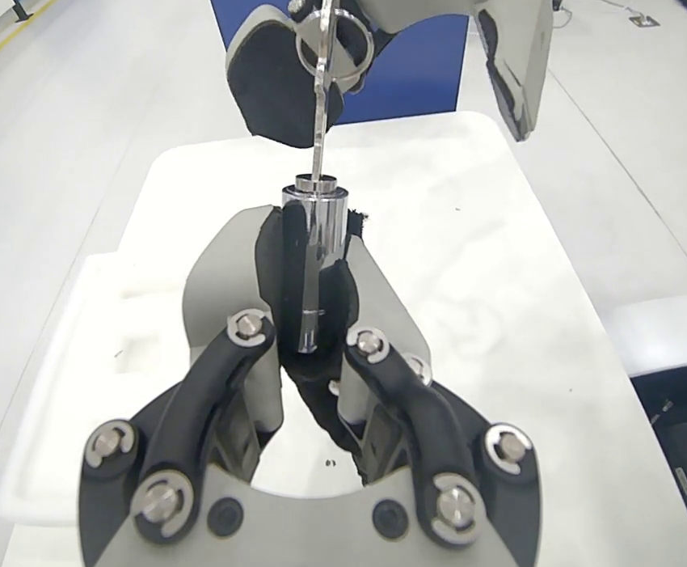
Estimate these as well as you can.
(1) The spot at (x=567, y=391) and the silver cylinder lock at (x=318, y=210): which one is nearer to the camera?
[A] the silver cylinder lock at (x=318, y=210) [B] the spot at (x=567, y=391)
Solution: A
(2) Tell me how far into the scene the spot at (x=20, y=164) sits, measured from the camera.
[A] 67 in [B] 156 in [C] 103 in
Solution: A
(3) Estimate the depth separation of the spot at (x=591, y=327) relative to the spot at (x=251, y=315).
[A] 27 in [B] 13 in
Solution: B
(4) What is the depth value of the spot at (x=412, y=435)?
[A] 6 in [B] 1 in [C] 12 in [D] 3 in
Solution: D
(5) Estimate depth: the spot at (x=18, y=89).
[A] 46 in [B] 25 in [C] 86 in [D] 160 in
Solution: C
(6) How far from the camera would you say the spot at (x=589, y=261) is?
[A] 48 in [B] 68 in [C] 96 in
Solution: A
